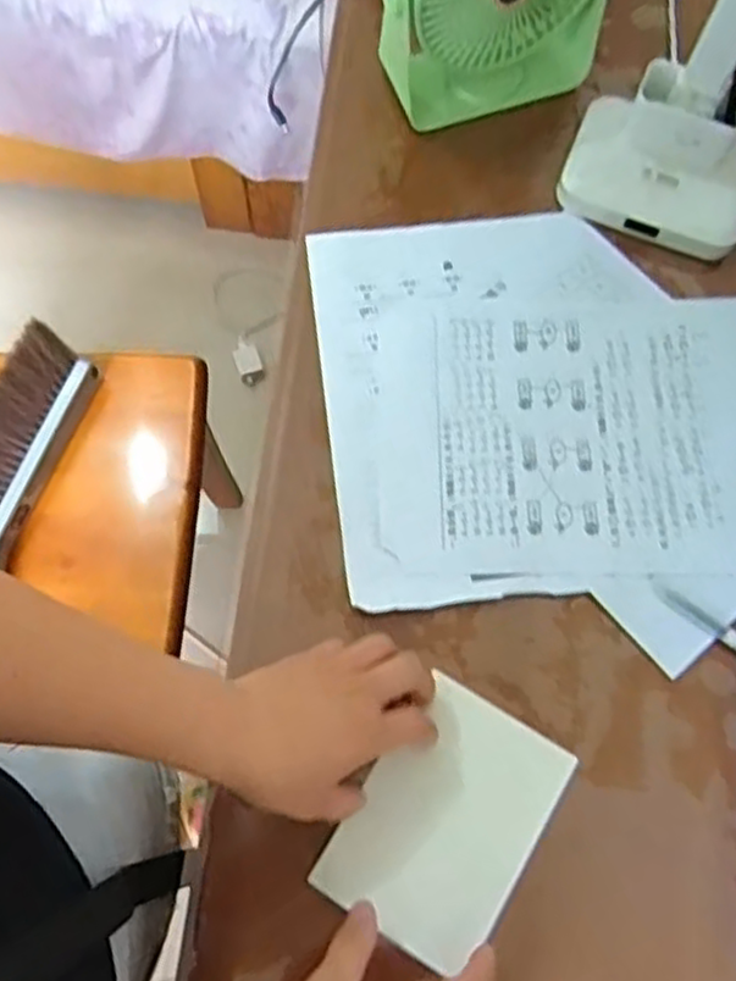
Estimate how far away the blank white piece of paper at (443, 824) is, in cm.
50.3
